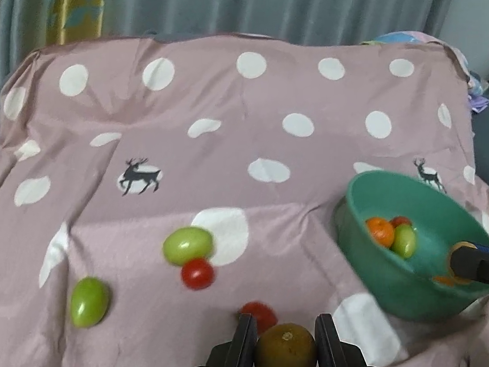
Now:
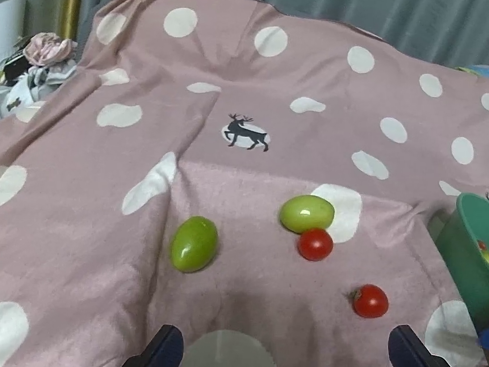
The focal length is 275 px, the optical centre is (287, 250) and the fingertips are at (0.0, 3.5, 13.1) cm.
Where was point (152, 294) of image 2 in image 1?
[63, 352]
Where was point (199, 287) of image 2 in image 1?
[101, 337]
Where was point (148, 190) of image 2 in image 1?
[48, 263]
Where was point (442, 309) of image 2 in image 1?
[343, 307]
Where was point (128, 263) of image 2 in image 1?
[38, 331]
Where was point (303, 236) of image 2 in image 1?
[184, 269]
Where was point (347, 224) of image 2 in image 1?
[235, 243]
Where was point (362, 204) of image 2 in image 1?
[247, 219]
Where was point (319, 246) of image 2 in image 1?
[198, 275]
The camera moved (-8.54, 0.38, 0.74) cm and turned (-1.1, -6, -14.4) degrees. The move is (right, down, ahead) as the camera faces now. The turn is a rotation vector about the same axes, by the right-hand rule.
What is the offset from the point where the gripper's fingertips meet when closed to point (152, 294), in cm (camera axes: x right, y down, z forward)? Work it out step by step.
Match in image 1: (63, 352)
Lens distortion: too large to triangulate
Estimated depth ≈ 16.6 cm
Right of the camera ≈ -9.0 cm
Down from the camera ≈ 2.9 cm
From the fingertips = (right, down, depth) - fingertips = (-9.0, 2.9, 16.6) - (0.0, 3.5, 13.1) = (-9.0, -0.6, 3.5) cm
Between the fingers? no
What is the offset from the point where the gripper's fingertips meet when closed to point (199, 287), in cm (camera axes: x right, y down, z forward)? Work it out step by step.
Match in image 1: (101, 337)
Lens distortion: too large to triangulate
Estimated depth ≈ 19.5 cm
Right of the camera ≈ -6.5 cm
Down from the camera ≈ 2.7 cm
From the fingertips = (right, down, depth) - fingertips = (-6.5, 2.7, 19.5) - (0.0, 3.5, 13.1) = (-6.5, -0.8, 6.4) cm
Between the fingers? no
